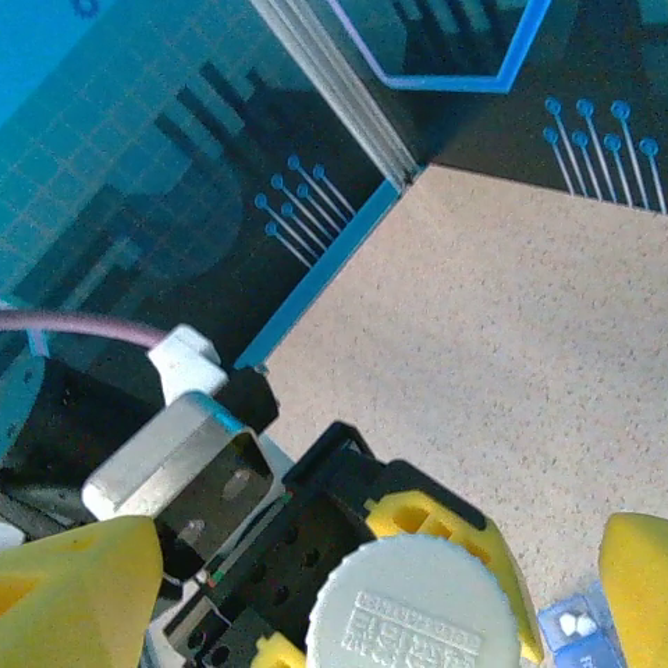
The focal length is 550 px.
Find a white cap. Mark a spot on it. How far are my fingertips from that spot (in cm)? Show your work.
Where the fingertips would meet: at (378, 541), depth ≈ 9.3 cm
White cap: at (411, 606), depth ≈ 10.5 cm
Ahead = object depth - fingertip depth = 10.5 - 9.3 = 1.2 cm
Right of the fingertips ≈ 0.6 cm
Down from the fingertips ≈ 1.7 cm
Distance = sqrt(ahead^2 + right^2 + down^2) = sqrt(1.2^2 + 0.6^2 + 1.7^2) = 2.2 cm
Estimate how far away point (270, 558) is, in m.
0.18
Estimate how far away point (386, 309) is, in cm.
69.4
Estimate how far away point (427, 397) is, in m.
0.58
